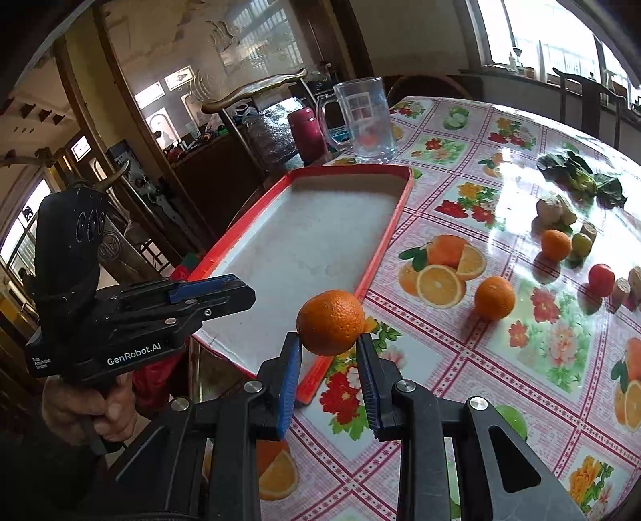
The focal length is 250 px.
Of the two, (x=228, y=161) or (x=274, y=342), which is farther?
(x=228, y=161)

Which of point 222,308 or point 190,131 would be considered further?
point 190,131

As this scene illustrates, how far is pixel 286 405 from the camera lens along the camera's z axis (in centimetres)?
7.6

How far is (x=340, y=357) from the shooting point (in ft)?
0.612

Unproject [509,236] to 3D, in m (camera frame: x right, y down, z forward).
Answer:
(0.196, -0.042, 0.209)

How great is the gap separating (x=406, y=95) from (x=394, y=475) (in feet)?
6.673

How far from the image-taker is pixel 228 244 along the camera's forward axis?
1.030 feet

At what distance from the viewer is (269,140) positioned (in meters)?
0.713

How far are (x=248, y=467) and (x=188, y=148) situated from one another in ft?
4.541

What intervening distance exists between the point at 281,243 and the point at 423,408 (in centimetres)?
26.9

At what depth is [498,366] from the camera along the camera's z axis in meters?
0.138

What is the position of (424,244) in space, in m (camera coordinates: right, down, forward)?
(0.100, -0.032, 0.238)

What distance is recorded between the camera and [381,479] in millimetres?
116

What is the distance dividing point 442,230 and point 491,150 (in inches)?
9.51

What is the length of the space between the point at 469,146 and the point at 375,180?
0.209m

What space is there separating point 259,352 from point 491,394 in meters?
0.193

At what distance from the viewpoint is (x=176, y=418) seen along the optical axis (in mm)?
56

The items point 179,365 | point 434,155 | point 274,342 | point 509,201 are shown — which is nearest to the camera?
point 274,342

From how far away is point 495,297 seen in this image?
0.149 metres

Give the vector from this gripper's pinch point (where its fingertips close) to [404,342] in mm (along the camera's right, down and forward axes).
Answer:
(58, 15, 49)

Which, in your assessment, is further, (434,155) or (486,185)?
(434,155)

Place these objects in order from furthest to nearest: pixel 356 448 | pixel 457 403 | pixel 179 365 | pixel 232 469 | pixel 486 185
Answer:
1. pixel 179 365
2. pixel 486 185
3. pixel 356 448
4. pixel 457 403
5. pixel 232 469

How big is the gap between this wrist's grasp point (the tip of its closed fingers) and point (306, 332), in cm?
1.8

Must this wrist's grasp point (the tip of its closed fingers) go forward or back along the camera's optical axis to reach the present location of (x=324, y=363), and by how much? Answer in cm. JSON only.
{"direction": "forward", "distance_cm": 3.6}

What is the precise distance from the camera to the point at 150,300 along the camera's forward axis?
0.519 ft

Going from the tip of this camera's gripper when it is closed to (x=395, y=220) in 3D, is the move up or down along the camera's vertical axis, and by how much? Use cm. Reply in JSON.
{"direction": "up", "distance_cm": 9.3}

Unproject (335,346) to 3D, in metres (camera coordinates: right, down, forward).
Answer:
(0.004, 0.033, 0.113)
